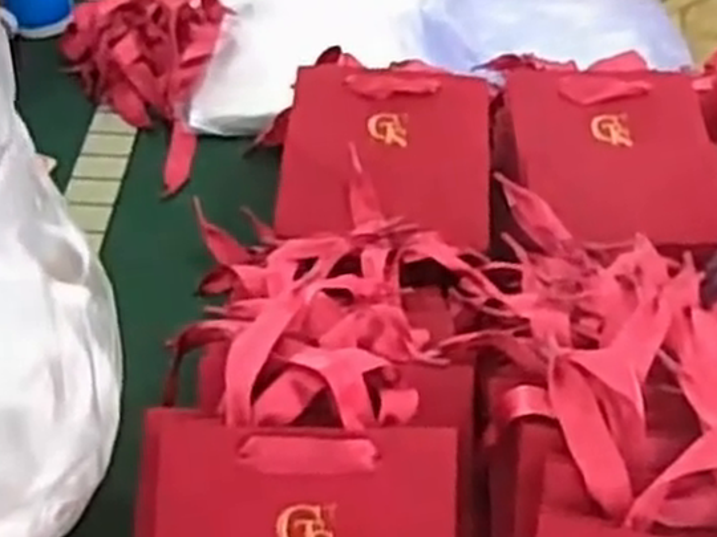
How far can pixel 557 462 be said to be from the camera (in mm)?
482

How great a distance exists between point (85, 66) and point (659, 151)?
0.478 m

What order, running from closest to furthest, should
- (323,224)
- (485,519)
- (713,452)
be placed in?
(713,452) < (485,519) < (323,224)

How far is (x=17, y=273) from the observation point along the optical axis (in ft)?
1.494

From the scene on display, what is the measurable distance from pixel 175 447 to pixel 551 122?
0.369 metres

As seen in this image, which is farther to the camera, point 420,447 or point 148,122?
point 148,122

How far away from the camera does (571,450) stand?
479mm

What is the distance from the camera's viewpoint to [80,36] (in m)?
0.890

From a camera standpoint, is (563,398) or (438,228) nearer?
(563,398)

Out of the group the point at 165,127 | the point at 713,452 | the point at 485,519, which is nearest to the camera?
the point at 713,452

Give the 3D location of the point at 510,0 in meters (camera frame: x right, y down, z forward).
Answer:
(0.138, -0.244, 0.929)

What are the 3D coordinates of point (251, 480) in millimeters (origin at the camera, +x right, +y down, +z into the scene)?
(-50, 98, 503)

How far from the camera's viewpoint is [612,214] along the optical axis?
2.286 ft

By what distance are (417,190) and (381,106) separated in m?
0.066

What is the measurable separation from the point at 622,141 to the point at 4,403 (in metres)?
0.454

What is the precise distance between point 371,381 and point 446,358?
5.1cm

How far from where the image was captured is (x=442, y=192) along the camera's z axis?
705mm

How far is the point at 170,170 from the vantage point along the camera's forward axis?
813 mm

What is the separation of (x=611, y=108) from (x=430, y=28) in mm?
199

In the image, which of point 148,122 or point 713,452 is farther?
point 148,122

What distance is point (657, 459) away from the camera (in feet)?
1.579

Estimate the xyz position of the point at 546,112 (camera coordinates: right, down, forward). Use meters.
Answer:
(0.134, -0.111, 0.733)

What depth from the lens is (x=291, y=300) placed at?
21.70 inches
